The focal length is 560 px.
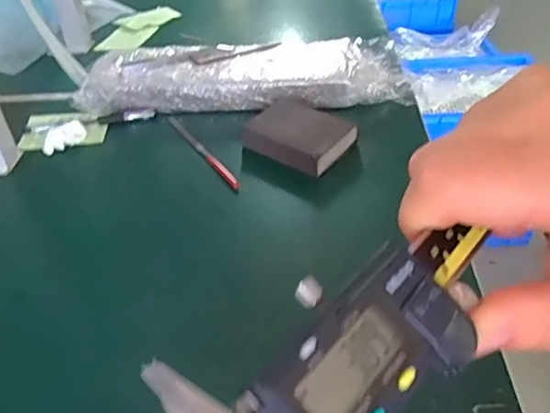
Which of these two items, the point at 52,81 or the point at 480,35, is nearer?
the point at 52,81

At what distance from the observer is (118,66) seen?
25.21 inches

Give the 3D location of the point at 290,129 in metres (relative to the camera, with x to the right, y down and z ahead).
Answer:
(0.015, -0.075, 0.546)

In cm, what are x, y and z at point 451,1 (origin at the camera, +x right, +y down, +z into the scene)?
(51.9, -60.2, 164.5)

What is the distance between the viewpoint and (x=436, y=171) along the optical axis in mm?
161

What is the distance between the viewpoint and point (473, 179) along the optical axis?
0.514 ft

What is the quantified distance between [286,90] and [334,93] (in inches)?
2.05

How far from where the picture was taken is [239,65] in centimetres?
63.4

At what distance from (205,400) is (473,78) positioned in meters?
1.352

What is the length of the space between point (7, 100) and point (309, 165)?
37.9cm

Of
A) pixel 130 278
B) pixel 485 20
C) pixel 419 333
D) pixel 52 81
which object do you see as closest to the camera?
pixel 419 333

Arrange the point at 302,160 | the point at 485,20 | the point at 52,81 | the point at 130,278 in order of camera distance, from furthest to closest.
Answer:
the point at 485,20, the point at 52,81, the point at 130,278, the point at 302,160

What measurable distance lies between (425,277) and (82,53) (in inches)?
28.70

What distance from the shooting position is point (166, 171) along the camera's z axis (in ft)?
2.005

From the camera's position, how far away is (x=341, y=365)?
13.0cm

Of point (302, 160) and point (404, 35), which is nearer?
point (302, 160)

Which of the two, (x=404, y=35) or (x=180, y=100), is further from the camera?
(x=404, y=35)

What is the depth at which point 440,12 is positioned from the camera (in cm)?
166.1

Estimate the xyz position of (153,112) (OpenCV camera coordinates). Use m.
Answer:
(-0.136, -0.105, 0.625)

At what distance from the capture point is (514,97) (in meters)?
0.171

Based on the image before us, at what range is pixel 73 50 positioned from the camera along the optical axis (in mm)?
766

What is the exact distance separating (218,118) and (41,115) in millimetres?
199

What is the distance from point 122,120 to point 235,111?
128 mm
